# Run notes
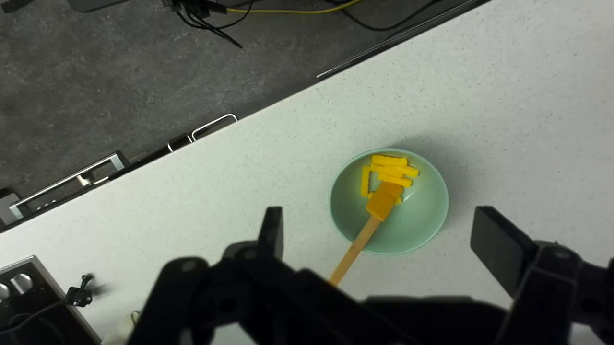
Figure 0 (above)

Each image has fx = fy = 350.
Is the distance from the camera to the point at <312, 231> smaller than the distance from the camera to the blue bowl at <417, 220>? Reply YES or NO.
NO.
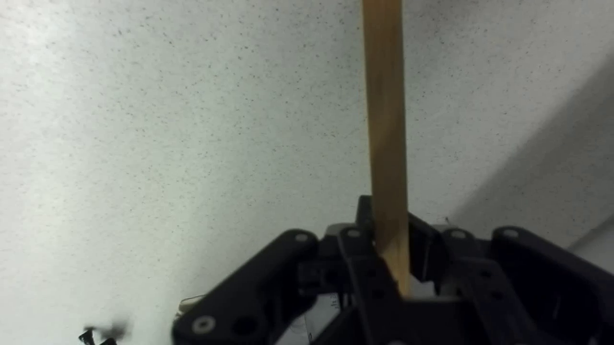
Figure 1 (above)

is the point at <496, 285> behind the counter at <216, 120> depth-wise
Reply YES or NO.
NO.
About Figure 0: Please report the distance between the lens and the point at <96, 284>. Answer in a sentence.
The image puts the point at <96, 284> at a depth of 75.6 centimetres.
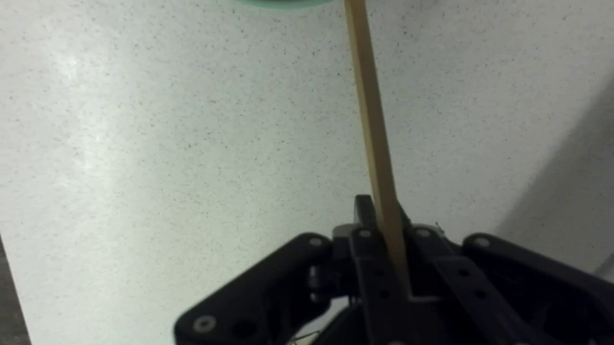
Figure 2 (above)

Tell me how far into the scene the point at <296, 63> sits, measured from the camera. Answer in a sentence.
The camera is separated from the point at <296, 63> by 30.0 centimetres.
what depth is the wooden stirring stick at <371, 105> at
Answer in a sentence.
Along the camera's viewing axis, the wooden stirring stick at <371, 105> is 15.0 centimetres out.
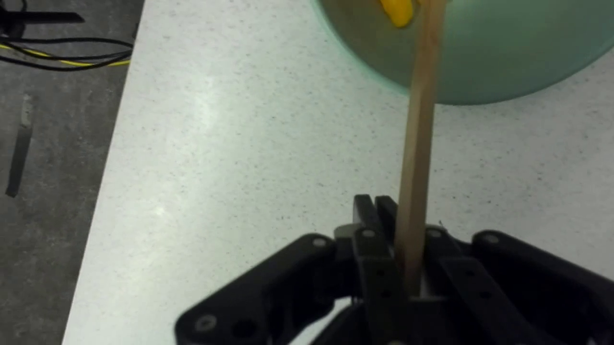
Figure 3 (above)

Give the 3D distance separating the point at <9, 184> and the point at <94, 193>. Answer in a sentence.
The real-world distance between the point at <9, 184> and the point at <94, 193> is approximately 35.9 centimetres.
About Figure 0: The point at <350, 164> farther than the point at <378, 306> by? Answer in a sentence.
The depth of the point at <350, 164> exceeds that of the point at <378, 306> by 41.6 centimetres.
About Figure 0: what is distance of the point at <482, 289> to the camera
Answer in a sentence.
As far as I can tell, the point at <482, 289> is 62.1 centimetres from the camera.
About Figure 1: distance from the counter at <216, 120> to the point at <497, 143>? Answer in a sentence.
The point at <497, 143> lies at a distance from the counter at <216, 120> of about 30.8 centimetres.
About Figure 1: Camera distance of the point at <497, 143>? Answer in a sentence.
Looking through the camera, the point at <497, 143> is about 39.8 centimetres away.
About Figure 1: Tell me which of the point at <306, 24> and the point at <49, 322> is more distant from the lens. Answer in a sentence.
Of the point at <306, 24> and the point at <49, 322>, the one with the larger depth is the point at <49, 322>.
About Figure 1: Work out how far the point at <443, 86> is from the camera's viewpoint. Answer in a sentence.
The image puts the point at <443, 86> at a depth of 32.9 centimetres.
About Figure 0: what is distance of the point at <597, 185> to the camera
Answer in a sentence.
The distance from the camera to the point at <597, 185> is 52.7 centimetres.
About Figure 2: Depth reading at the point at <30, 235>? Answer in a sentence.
The distance from the camera to the point at <30, 235> is 34.6 centimetres.
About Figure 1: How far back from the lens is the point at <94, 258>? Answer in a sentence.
In camera coordinates, the point at <94, 258> has a depth of 40.6 centimetres.
